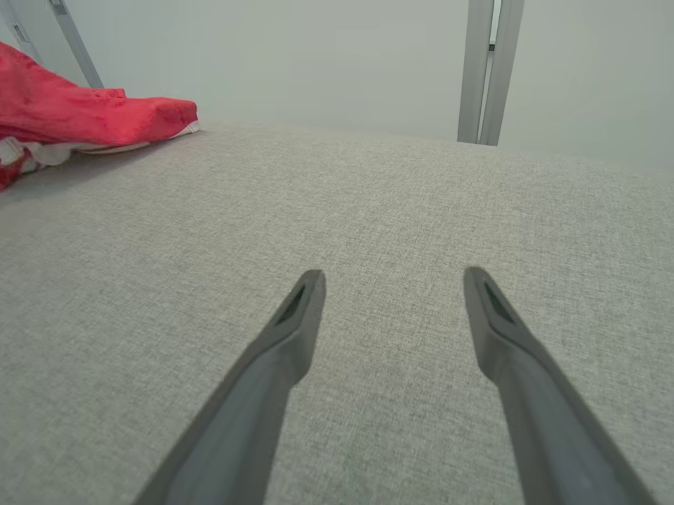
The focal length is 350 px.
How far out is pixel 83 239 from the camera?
25.5cm

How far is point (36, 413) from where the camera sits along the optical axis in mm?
162

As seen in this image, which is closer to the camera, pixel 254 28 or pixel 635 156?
pixel 635 156

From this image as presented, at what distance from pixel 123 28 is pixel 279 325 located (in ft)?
3.40

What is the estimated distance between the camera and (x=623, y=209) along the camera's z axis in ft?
0.69

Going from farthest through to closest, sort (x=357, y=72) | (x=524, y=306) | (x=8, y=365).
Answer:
(x=357, y=72), (x=8, y=365), (x=524, y=306)

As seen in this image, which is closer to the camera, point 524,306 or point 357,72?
point 524,306

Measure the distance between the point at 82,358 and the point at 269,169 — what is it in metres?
0.18

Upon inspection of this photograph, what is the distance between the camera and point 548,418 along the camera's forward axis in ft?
0.19

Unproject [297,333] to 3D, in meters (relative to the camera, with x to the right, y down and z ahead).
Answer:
(-0.009, 0.019, 0.084)

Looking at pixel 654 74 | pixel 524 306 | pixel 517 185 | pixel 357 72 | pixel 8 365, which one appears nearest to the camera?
pixel 524 306

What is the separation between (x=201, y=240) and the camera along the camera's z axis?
0.761ft

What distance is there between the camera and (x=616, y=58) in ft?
1.43

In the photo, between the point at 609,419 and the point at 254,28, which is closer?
the point at 609,419

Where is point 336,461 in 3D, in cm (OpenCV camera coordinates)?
(0.0, 7.5, 12.5)

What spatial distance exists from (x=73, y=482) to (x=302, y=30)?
0.70 m

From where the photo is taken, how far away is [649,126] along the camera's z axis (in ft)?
1.51

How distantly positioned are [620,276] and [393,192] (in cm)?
14.9

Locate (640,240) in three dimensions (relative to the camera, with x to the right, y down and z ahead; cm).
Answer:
(18.2, -0.7, 18.4)

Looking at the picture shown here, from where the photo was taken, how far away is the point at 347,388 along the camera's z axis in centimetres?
14.3

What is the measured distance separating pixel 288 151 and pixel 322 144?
0.117ft

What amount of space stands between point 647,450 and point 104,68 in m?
1.24

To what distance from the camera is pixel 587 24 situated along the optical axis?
43.0 centimetres
